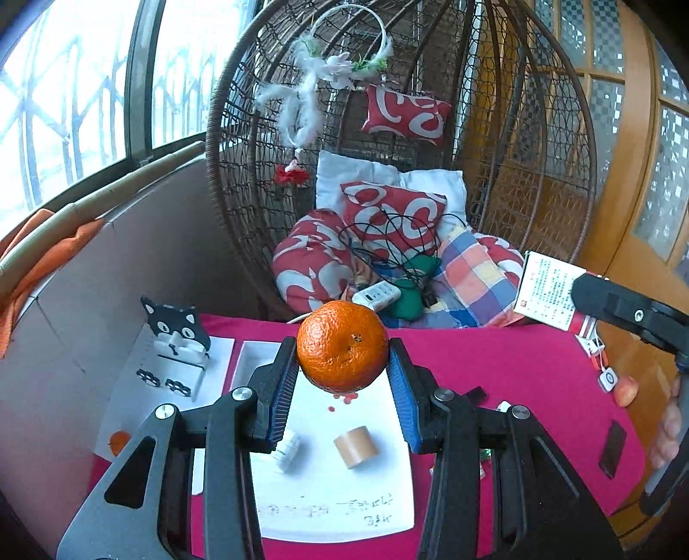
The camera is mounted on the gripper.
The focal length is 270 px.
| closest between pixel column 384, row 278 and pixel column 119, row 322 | pixel column 119, row 322 |
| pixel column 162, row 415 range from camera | 2.4 in |
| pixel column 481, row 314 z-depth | 23.8 in |
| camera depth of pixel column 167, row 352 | 14.6 in |
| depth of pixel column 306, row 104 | 17.9 in |
